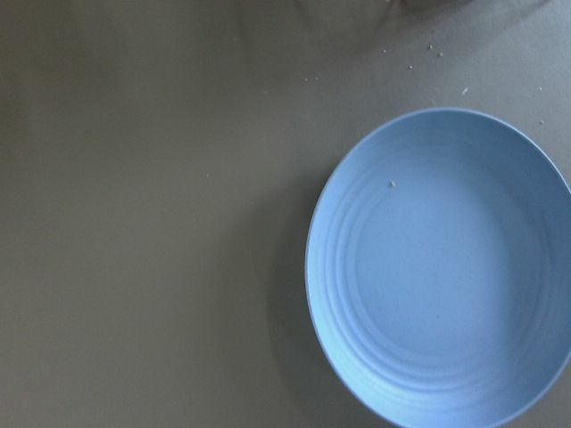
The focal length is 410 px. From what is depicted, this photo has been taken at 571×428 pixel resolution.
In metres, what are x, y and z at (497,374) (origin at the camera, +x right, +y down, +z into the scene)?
(0.158, 0.118, 0.309)

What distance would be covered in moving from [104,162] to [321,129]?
5.93 inches

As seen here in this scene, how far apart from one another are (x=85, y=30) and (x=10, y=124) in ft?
0.253

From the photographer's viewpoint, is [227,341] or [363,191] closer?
[227,341]

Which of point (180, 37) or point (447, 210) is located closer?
point (180, 37)

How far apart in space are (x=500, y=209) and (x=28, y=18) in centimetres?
36.0

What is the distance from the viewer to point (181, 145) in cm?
28.1

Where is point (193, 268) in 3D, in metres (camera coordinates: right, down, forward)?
(-0.062, 0.035, 0.278)

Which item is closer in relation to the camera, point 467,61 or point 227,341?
point 227,341

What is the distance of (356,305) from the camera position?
29.7cm

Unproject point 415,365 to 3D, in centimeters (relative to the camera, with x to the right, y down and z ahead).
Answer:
(9.5, 10.9, 30.5)

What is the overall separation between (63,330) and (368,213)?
0.711 feet

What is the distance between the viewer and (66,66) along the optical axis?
0.268 m

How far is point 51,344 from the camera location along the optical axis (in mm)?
257

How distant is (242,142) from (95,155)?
96 mm

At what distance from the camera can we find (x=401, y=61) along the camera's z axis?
32.1cm

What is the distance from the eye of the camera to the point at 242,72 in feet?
0.960

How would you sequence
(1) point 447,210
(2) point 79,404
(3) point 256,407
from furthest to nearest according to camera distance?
(1) point 447,210
(3) point 256,407
(2) point 79,404

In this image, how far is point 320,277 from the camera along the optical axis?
0.936 feet

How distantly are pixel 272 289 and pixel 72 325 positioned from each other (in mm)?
129

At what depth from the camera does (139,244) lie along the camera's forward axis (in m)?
0.271

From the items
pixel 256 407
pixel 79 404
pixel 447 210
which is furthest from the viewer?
pixel 447 210

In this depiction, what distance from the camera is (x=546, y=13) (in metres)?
0.353
